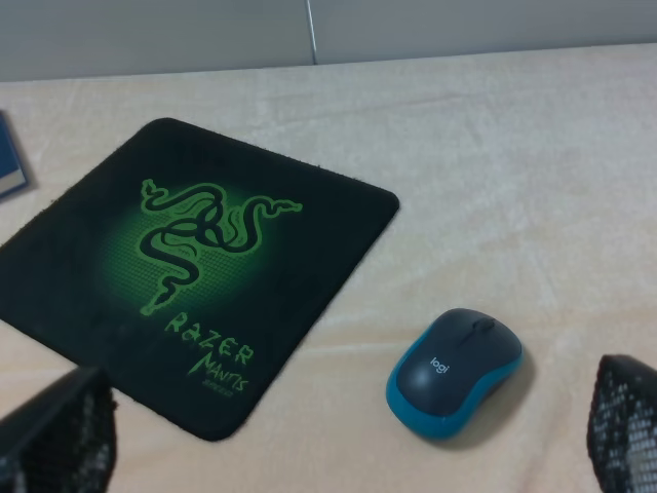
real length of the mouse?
around 0.090 meters
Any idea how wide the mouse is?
Roughly 0.052 meters.
